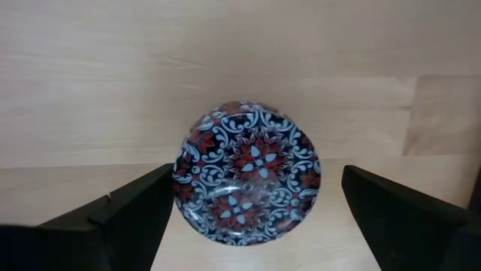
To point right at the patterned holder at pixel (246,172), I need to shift 0.3 inches left and 0.3 inches up.
